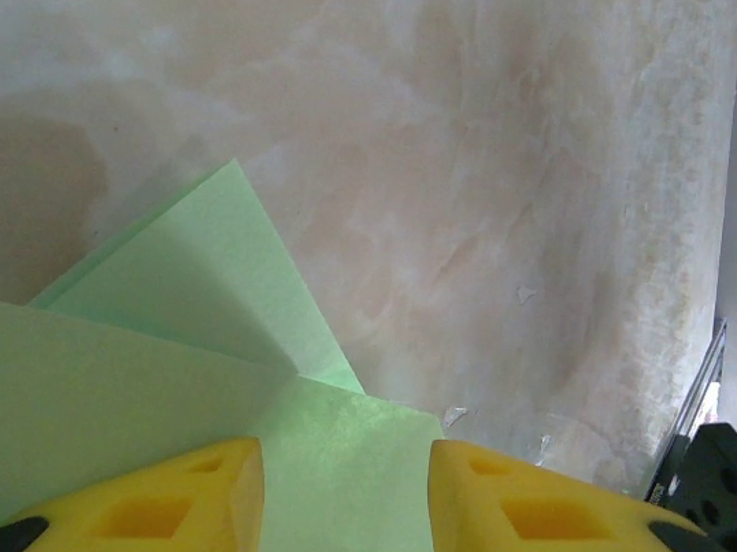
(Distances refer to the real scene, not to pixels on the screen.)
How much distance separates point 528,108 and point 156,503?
5.98 inches

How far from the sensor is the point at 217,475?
0.246 ft

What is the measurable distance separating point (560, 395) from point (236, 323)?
0.18m

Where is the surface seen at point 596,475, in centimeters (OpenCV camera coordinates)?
(12.0, 10.6, 29.1)

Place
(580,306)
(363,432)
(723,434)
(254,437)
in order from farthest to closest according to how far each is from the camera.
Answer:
(580,306) > (723,434) > (363,432) > (254,437)

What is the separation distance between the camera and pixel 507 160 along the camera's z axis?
164 millimetres

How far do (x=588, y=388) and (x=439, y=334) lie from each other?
5.68 inches

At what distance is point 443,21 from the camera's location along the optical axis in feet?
0.42

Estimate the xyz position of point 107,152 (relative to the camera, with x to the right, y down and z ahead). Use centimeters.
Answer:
(-3.6, -1.7, 7.2)

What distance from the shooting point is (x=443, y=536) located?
0.08 meters

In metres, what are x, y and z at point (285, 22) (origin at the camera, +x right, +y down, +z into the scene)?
(-0.014, -0.044, 0.092)

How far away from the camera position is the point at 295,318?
0.10m

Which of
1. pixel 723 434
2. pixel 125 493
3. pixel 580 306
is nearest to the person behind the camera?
pixel 125 493

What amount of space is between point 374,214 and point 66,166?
0.07m

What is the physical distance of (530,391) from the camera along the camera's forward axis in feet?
0.67

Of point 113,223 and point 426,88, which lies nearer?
point 113,223

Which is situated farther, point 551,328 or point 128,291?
point 551,328

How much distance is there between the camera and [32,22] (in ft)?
0.20

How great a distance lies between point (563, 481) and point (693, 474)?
0.372 feet

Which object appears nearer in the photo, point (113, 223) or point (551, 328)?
point (113, 223)

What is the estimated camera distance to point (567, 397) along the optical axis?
23.6 cm

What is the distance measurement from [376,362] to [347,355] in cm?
1.1

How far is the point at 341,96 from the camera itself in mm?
106
